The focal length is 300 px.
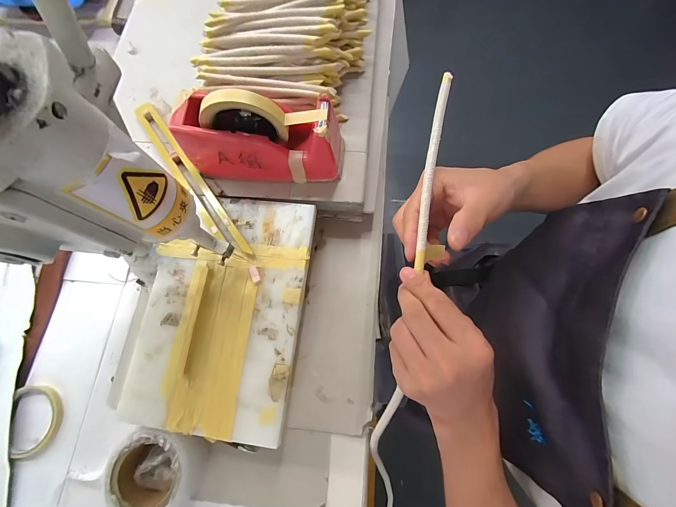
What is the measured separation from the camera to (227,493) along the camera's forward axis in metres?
0.37

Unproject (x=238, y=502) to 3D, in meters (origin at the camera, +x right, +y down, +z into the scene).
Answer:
(-0.124, 0.311, 0.372)

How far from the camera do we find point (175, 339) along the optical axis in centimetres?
37.1

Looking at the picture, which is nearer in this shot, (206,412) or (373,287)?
(206,412)

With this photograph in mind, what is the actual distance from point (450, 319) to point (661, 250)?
150 mm

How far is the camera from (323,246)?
0.47 meters

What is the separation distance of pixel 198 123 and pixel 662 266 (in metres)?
0.44

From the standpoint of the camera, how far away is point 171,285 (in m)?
0.39

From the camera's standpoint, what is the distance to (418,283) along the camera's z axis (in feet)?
0.86

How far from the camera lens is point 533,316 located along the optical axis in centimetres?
28.4

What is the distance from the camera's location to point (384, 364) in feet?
1.79

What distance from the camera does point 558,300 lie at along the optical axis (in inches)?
10.44

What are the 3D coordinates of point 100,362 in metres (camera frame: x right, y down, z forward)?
(-0.343, 0.158, 0.431)

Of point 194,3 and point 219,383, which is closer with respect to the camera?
point 219,383

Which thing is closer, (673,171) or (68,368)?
(673,171)

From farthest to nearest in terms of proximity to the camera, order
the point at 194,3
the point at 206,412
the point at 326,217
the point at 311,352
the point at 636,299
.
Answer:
1. the point at 194,3
2. the point at 326,217
3. the point at 311,352
4. the point at 206,412
5. the point at 636,299

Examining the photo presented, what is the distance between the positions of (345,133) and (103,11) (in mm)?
599

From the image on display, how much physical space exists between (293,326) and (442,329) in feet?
0.65

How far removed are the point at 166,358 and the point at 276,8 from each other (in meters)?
0.47

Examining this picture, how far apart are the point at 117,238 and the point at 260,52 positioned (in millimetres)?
323

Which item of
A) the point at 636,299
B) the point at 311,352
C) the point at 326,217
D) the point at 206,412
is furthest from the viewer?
the point at 326,217

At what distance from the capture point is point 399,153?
1.25m

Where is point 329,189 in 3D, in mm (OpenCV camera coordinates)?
(-12, -89, 418)
